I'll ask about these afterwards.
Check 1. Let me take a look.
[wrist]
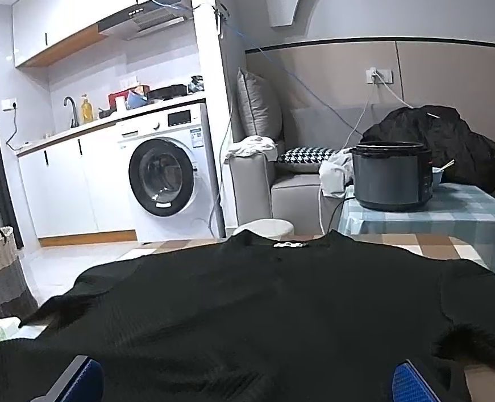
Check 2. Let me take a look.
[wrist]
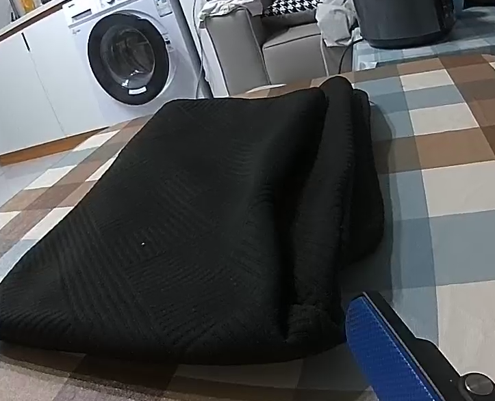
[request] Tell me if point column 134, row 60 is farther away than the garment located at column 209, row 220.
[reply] Yes.
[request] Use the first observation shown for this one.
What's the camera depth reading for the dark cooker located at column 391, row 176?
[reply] Approximately 1.09 m.
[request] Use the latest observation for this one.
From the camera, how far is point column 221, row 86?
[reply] Approximately 2.19 m.
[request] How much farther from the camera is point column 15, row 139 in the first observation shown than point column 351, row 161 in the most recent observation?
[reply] 2.52 m.
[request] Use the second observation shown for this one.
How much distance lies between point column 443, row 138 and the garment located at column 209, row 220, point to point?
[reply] Approximately 0.23 m.
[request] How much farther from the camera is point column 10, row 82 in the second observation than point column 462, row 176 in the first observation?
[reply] 1.20 m.
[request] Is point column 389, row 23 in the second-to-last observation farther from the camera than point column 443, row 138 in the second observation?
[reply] Yes.
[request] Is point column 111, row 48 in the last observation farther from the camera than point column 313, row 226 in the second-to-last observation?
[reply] Yes.
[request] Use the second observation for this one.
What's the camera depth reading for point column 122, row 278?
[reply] Approximately 0.25 m.
